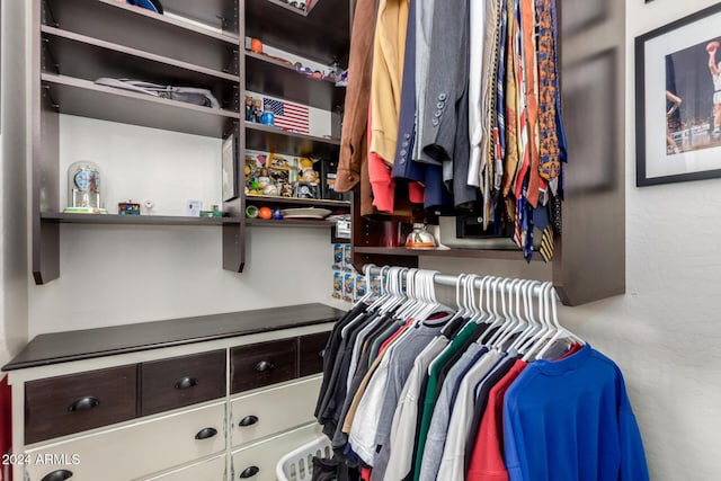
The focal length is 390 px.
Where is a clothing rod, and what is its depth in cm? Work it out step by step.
Location: (477, 284)
Endpoints: (371, 268), (553, 288)
Size in the image = sqrt((553 - 371)^2 + (288 - 268)^2) = 183 px
True size: about 60.8 cm
Distance from the camera = focal length * true size / size in the image = 390 * 60.8 / 183 = 129.6 cm
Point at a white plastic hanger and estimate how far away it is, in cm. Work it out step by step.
Location: (543, 323)
Endpoints: (528, 361), (549, 283)
Size in the image = sqrt((549 - 528)^2 + (361 - 283)^2) = 81 px
True size: about 22.6 cm
Distance from the camera = focal length * true size / size in the image = 390 * 22.6 / 81 = 108.8 cm
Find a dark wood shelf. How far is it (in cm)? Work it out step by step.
Location: (131, 219)
Endpoints: (41, 216), (239, 221)
Size in the image = sqrt((239 - 41)^2 + (221 - 216)^2) = 198 px
True size: about 91.2 cm
Distance from the camera = focal length * true size / size in the image = 390 * 91.2 / 198 = 179.6 cm
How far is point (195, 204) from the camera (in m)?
2.273
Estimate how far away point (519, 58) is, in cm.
96.2
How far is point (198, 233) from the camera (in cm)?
233.7
